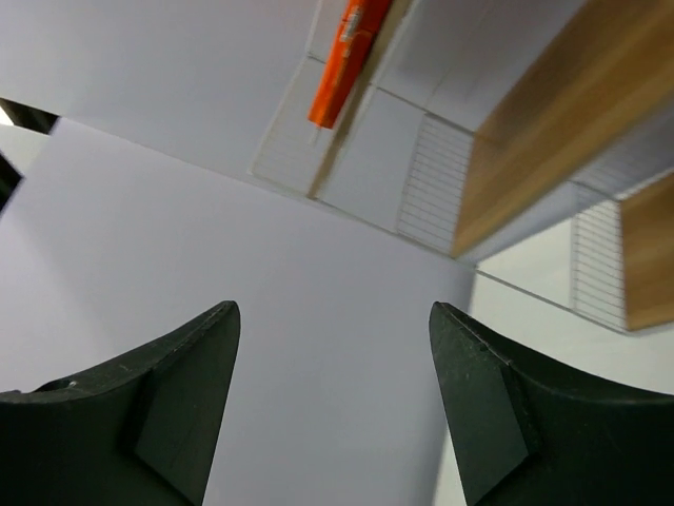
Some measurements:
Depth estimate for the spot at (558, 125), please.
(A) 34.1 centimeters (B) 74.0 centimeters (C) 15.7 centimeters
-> (A) 34.1 centimeters
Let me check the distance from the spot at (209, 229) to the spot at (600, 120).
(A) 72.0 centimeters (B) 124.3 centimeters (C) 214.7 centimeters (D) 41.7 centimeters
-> (A) 72.0 centimeters
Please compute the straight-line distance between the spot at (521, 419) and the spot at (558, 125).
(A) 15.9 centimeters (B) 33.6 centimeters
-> (B) 33.6 centimeters
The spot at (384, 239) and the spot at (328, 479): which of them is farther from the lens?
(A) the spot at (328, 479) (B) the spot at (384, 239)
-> (B) the spot at (384, 239)
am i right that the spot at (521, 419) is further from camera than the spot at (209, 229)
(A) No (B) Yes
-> (A) No
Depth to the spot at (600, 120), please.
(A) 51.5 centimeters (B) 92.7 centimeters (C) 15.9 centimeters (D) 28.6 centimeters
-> (D) 28.6 centimeters
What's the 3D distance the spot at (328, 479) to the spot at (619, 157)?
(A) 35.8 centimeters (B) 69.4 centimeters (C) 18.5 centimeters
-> (B) 69.4 centimeters
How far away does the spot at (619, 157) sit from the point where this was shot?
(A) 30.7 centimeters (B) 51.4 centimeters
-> (B) 51.4 centimeters
